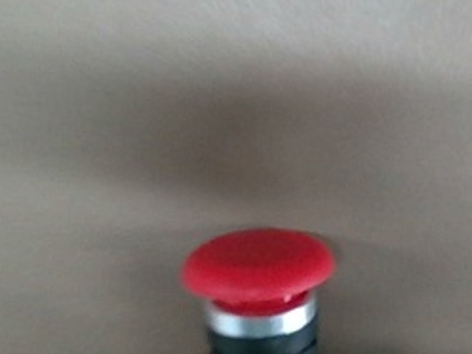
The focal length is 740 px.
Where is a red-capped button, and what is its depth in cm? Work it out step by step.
Pixel: (263, 271)
Opposite edges: (183, 272), (332, 272)
Size in pixels = 332 - 183 = 149 px
Physical size ≈ 3.8 cm
Distance from the camera = focal length × physical size / size in pixels = 740 × 3.8 / 149 = 18.9 cm
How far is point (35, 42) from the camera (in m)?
0.192
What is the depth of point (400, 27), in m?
0.192
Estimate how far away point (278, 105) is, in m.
0.197
